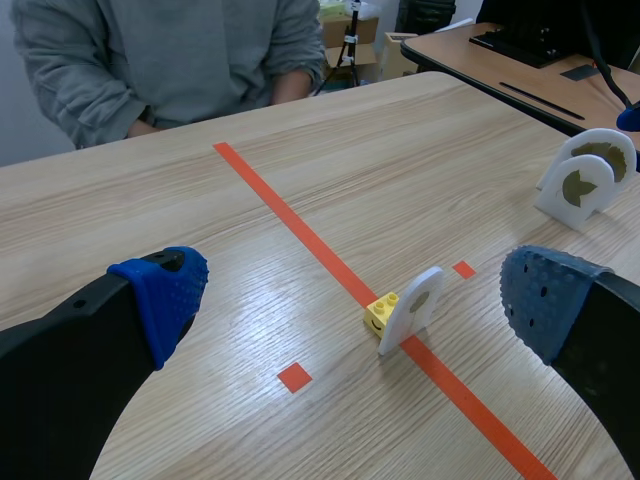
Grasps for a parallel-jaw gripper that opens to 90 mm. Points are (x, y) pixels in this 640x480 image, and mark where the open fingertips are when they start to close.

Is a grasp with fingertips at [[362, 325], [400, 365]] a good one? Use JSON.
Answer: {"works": false, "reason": "misses"}

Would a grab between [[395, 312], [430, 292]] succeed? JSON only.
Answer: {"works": false, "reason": "too_narrow"}

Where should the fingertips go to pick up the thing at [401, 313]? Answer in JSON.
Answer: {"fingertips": [[395, 285], [432, 320]]}

